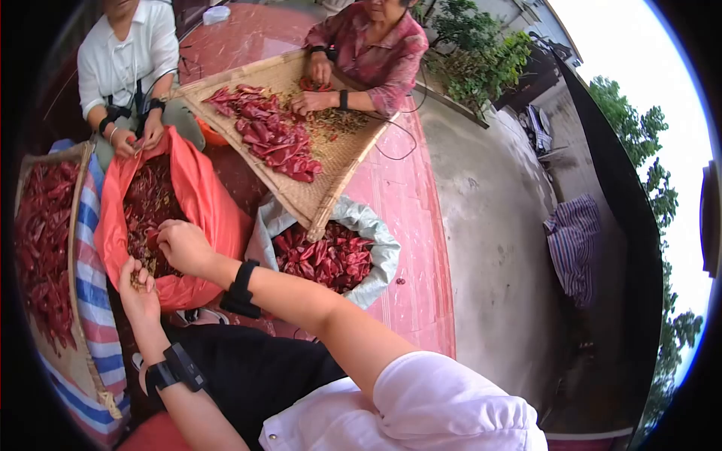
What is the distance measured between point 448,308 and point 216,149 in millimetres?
2197

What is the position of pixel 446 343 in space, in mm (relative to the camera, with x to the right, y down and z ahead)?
(709, 1107, 1753)

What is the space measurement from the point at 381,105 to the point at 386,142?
1025 mm

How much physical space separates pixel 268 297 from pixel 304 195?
0.304 meters

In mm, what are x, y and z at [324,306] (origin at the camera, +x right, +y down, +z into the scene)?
(-54, 114, 284)

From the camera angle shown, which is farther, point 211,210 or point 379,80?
point 379,80

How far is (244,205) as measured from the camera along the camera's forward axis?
3.040 ft

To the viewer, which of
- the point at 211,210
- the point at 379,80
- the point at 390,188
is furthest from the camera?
the point at 390,188

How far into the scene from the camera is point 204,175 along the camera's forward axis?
0.460 metres

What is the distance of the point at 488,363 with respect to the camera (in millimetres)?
2284

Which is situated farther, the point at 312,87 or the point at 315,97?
the point at 312,87

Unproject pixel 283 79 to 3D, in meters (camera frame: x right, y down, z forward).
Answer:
(-0.303, -0.510, 0.693)

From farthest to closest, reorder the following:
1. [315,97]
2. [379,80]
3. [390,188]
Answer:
[390,188]
[379,80]
[315,97]

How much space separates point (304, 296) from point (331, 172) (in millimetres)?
396

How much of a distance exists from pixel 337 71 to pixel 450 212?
2430mm

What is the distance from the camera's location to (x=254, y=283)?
28.4cm

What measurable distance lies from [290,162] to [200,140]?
1.489 feet

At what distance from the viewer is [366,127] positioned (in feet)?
2.461

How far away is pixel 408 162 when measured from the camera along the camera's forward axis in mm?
1920

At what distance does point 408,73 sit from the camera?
638mm

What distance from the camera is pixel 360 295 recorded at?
0.713m

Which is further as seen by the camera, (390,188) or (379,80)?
(390,188)

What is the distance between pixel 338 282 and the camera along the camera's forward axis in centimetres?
75.3
